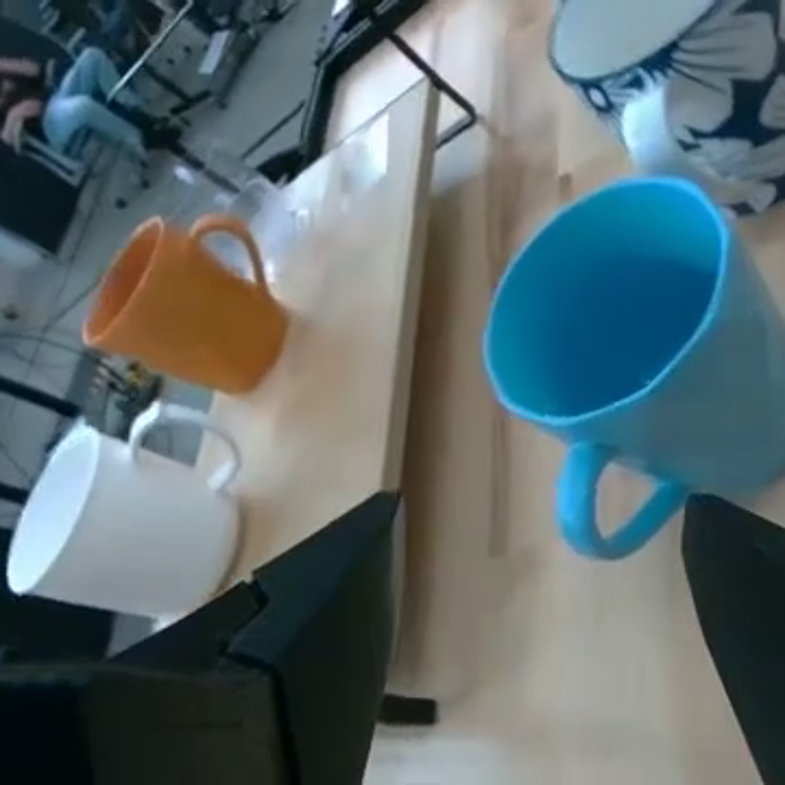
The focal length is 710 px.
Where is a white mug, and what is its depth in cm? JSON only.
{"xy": [123, 544], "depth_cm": 34.0}
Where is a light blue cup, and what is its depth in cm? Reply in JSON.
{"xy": [642, 356], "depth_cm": 28.9}
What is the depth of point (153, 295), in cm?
39.7
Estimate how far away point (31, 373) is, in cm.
401.3
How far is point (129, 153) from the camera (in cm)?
479.0
